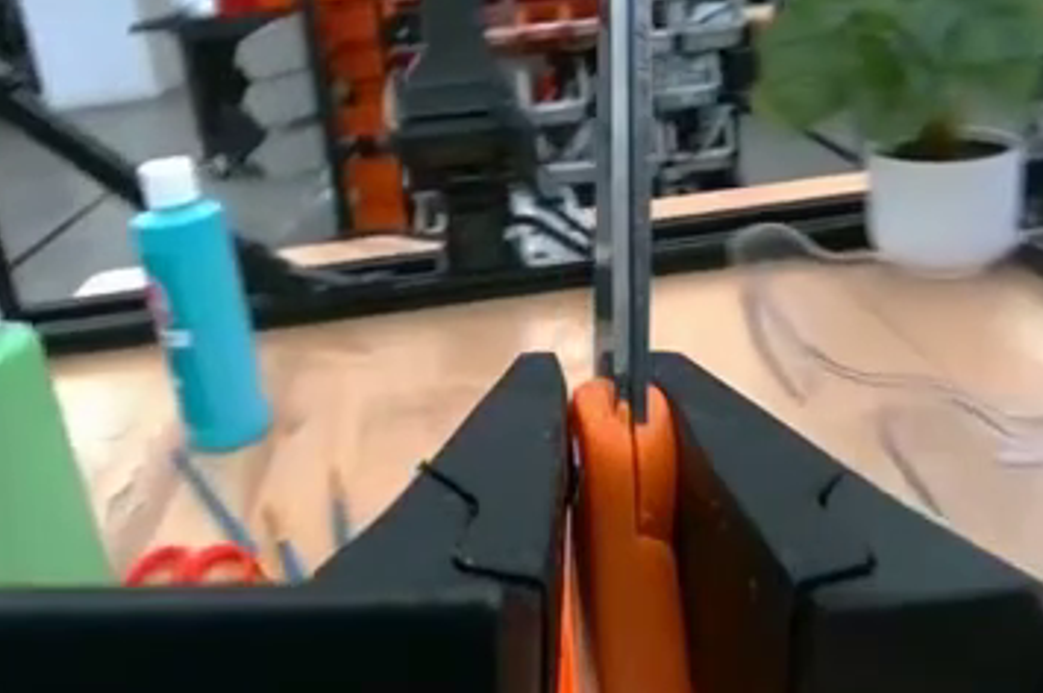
**Question:** To reach the blade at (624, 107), does the blue paint bottle need to go left or right, judging by the image?
**Answer:** right

**Question:** With an aperture of 0.1 metres, is the gripper too narrow for the blue paint bottle?
**Answer:** No.

**Question:** If someone slid the blade over to the blue paint bottle, would it travel up or down in the frame?
**Answer:** down

